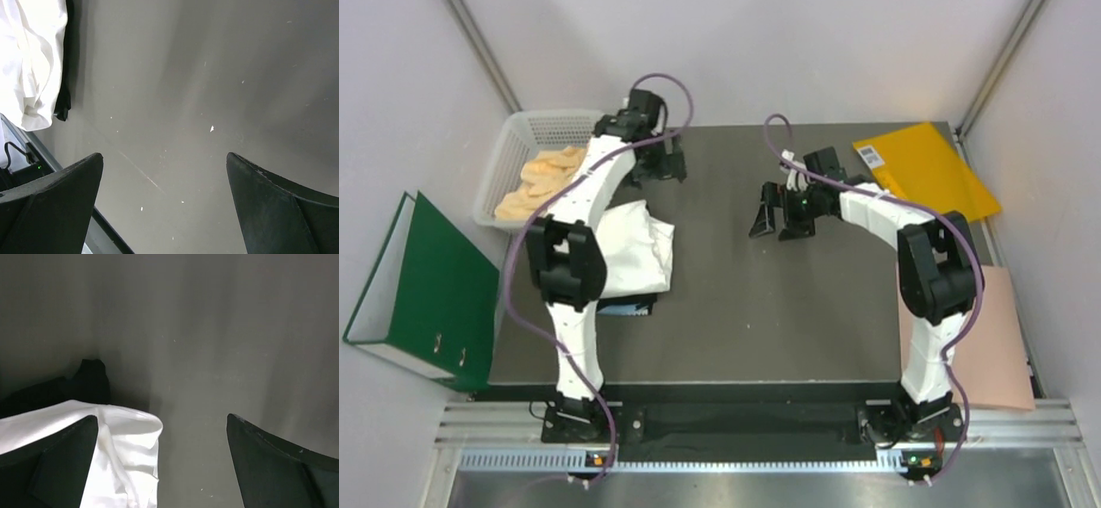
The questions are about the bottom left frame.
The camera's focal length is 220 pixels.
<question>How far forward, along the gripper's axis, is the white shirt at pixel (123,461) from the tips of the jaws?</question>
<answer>1.2 cm in the pointing direction.</answer>
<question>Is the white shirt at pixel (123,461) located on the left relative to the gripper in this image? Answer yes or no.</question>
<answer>Yes.</answer>
